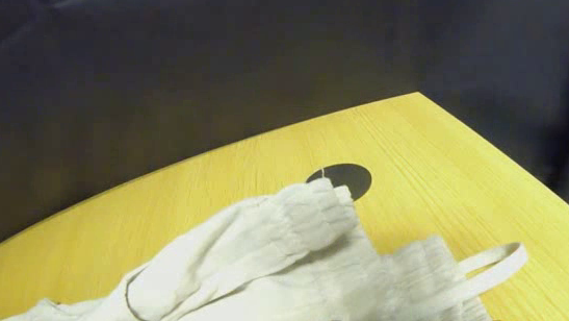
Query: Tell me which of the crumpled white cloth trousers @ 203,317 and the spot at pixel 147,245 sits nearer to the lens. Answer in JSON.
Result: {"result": "crumpled white cloth trousers @ 203,317"}
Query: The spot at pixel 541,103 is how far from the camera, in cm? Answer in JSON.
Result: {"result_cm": 38.1}
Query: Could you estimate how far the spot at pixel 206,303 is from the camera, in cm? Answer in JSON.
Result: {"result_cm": 18.8}
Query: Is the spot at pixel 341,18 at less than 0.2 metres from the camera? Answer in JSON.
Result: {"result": false}
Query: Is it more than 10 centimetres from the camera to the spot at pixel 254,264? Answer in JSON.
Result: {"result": true}
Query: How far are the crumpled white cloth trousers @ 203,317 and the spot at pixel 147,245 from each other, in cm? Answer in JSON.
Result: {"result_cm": 15.2}
